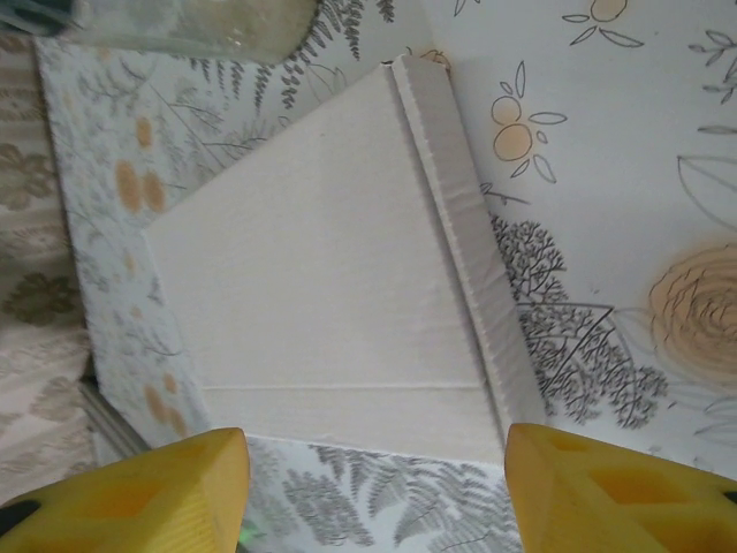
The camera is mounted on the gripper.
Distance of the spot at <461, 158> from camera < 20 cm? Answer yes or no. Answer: Yes.
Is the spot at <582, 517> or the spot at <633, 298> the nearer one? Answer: spot at <582, 517>
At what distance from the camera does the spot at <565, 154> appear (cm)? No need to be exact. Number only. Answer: 13
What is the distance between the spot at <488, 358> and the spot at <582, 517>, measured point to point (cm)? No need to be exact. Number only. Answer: 7
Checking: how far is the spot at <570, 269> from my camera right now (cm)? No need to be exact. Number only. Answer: 14
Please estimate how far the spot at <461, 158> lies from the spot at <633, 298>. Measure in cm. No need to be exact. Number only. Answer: 7
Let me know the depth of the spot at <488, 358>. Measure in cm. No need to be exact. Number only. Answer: 13
